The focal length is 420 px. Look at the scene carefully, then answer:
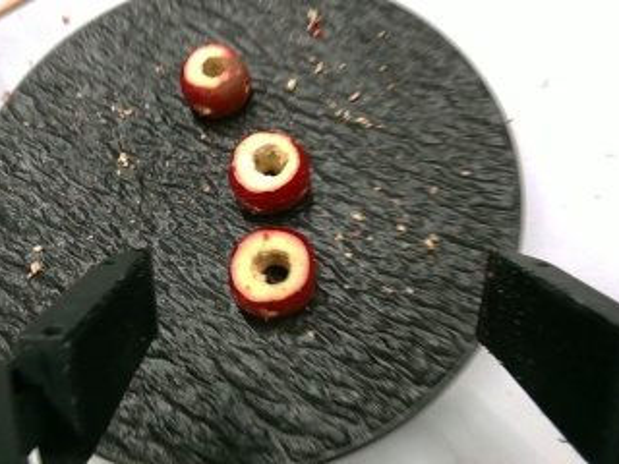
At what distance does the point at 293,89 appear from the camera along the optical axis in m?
0.184

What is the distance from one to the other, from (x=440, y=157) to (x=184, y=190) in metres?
0.102

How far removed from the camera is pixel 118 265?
0.267ft

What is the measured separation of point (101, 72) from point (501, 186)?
6.87 inches

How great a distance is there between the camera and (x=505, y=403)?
0.487 feet

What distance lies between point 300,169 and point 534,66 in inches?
5.02

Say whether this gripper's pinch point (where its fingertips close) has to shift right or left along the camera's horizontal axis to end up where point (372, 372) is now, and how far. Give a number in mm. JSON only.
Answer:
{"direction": "right", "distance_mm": 19}

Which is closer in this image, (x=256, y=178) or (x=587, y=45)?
(x=256, y=178)

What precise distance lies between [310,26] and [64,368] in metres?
0.177

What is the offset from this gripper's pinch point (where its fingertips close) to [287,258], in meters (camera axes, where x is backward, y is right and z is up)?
(-0.026, -0.008, 0.000)

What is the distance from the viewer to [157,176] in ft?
0.565

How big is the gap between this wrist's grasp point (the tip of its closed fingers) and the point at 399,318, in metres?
0.047

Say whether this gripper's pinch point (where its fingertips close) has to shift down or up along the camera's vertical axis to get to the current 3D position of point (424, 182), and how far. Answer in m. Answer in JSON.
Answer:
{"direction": "up", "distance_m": 0.027}

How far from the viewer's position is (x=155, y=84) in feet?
0.609

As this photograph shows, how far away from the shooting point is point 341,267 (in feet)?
0.509

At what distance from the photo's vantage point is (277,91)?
18.4 cm

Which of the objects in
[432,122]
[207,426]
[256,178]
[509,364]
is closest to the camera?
[509,364]

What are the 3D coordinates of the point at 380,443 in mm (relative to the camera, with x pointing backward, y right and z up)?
(-144, 24, -72)

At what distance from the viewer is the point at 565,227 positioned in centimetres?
17.1

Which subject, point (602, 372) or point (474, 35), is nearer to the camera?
point (602, 372)

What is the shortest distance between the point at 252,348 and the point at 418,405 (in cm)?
5.6

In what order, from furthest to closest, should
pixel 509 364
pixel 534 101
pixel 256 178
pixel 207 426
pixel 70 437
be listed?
pixel 534 101
pixel 256 178
pixel 207 426
pixel 509 364
pixel 70 437

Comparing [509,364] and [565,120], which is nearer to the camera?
[509,364]

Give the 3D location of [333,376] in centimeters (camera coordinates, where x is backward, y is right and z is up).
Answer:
(-13.5, 0.8, -4.6)

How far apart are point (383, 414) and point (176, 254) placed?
93mm

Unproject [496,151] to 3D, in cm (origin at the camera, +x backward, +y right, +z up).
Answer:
(-15.9, 6.8, 3.0)

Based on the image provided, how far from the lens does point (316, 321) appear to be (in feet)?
0.480
